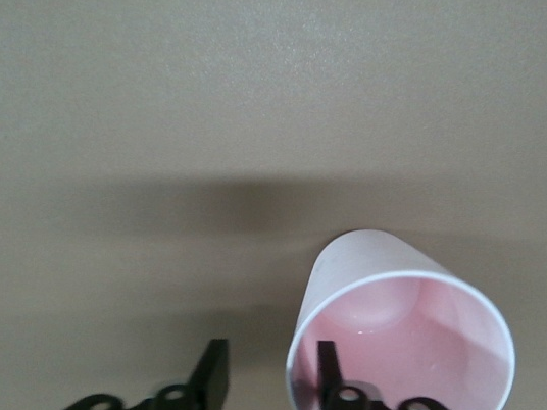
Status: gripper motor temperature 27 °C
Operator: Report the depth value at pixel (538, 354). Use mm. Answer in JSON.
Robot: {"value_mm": 216}
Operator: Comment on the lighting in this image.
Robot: Dim, with soft shadows
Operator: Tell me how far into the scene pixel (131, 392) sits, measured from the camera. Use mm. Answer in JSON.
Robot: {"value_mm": 226}
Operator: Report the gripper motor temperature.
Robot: The gripper motor temperature is 27 °C.
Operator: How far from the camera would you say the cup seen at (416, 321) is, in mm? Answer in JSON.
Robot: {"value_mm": 189}
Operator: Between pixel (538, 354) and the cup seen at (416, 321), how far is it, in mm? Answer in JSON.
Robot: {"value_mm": 92}
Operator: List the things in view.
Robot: Cup, black gripper fingers, plain surface
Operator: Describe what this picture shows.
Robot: A white cup with a pink interior lies on a plain greyish-beige surface, with a black gripper's fingers at the bottom edge and one of them reaching in front of or into the cup's opening.
